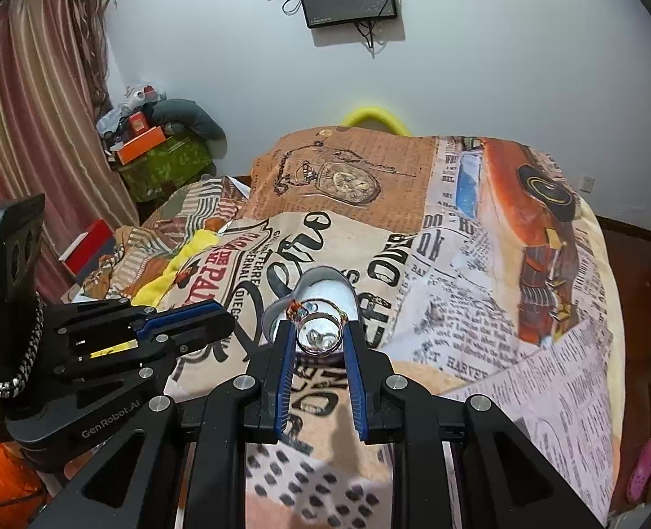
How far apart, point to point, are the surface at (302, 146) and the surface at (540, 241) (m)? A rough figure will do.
0.53 m

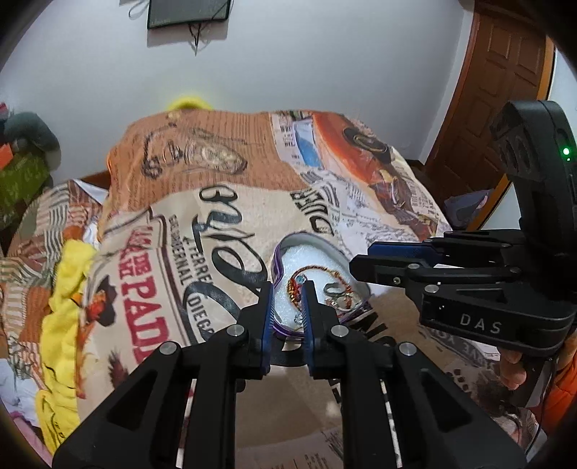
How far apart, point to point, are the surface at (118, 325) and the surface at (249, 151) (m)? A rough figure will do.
0.45 m

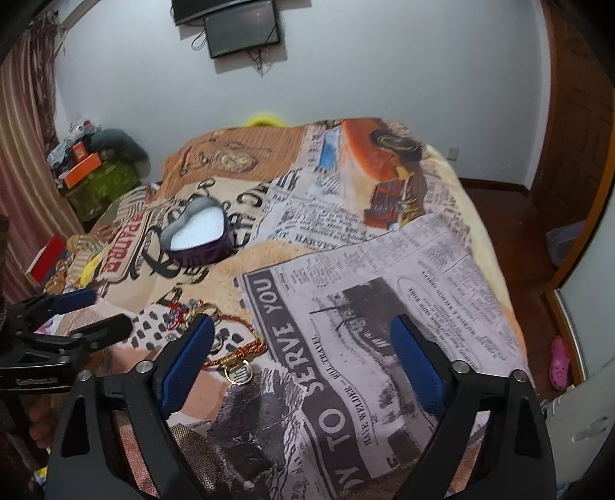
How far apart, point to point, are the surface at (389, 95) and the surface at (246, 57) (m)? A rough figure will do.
0.83 m

